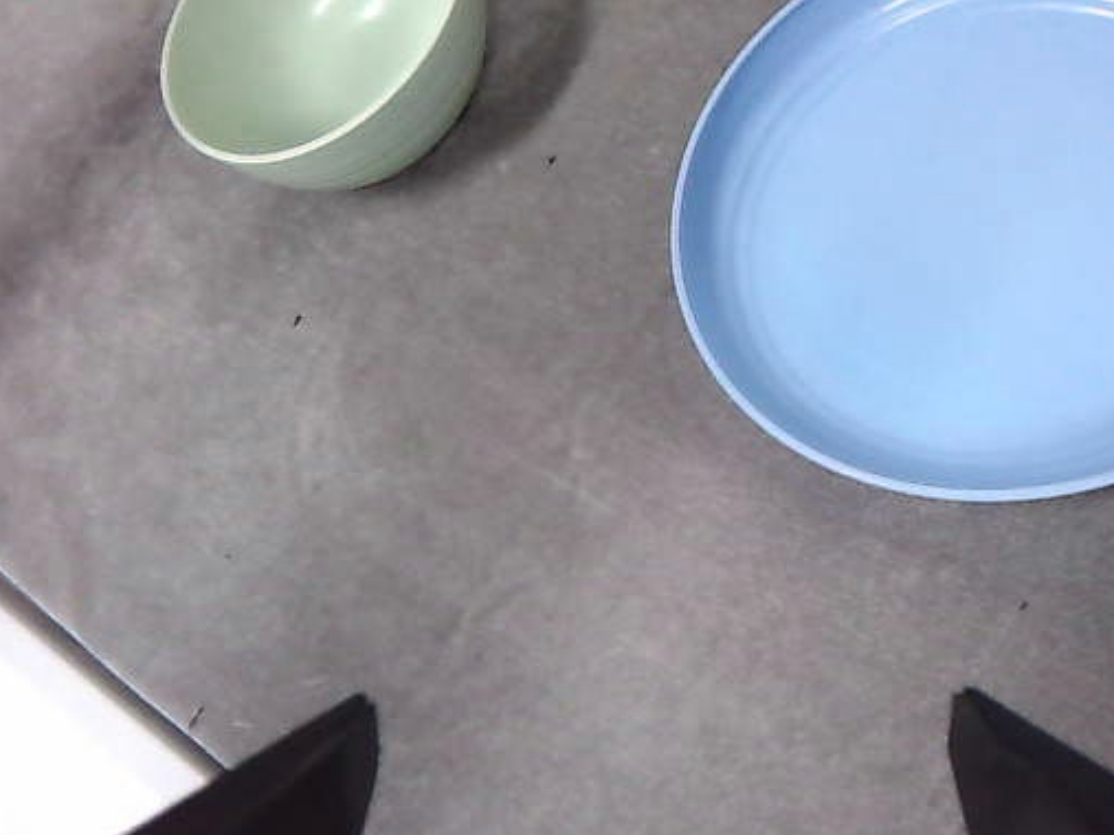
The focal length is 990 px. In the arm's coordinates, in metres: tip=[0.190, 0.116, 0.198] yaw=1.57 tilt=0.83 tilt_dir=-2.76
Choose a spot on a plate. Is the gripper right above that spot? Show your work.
Plate: pixel (1014, 214)
Going straight down, the gripper lands at: (893, 817)
Error right in the picture ≈ 0.053 m
Error up in the picture ≈ 0.179 m
Picture right, in the arm's axes = (cos(yaw), sin(yaw)) = (cos(1.57), sin(1.57)) = (0.001, 1.000)
Picture up, in the arm's axes = (-sin(yaw), cos(yaw)) = (-1.000, 0.001)
Move = error right × picture right + error up × picture up = 0.053 × (0.001, 1.000) + 0.179 × (-1.000, 0.001) = (-0.179, 0.053) m
Goal = tip + move = (0.190, 0.116) + (-0.179, 0.053) = (0.011, 0.169) m
Distance to move = √((-0.179)² + 0.053²) = 0.187 m
Lined up (within 0.02 m)? 0.187 ≥ 0.02, so no
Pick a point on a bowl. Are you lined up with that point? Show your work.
Bowl: pixel (328, 67)
Going straight down, the gripper lands at: (893, 817)
Error right in the picture ≈ -0.220 m
Error up in the picture ≈ 0.317 m
Picture right, in the arm's axes = (cos(yaw), sin(yaw)) = (cos(1.57), sin(1.57)) = (0.001, 1.000)
Picture up, in the arm's axes = (-sin(yaw), cos(yaw)) = (-1.000, 0.001)
Move = error right × picture right + error up × picture up = -0.220 × (0.001, 1.000) + 0.317 × (-1.000, 0.001) = (-0.317, -0.220) m
Goal = tip + move = (0.190, 0.116) + (-0.317, -0.220) = (-0.127, -0.104) m
Distance to move = √((-0.317)² + (-0.220)²) = 0.386 m
Lined up (within 0.02 m)? 0.386 ≥ 0.02, so no
